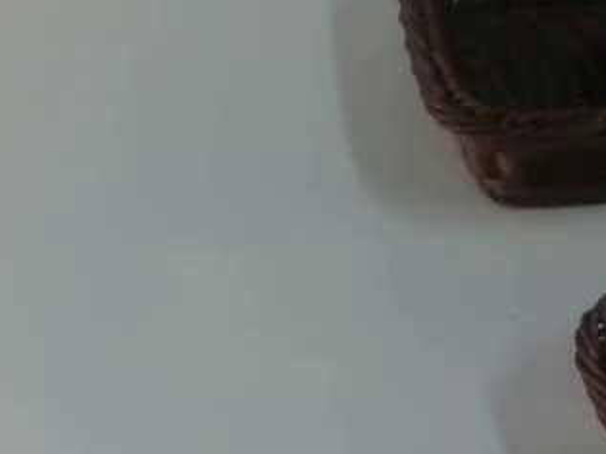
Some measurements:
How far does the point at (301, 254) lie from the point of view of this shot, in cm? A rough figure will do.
The depth is 55cm.
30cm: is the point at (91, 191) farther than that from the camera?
yes
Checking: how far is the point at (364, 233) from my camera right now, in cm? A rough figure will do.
Depth: 55cm.
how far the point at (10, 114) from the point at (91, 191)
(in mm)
About 76mm apart.
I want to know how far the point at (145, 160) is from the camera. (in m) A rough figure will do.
The depth is 0.59m.
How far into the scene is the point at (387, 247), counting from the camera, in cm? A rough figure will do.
Close to 55cm.
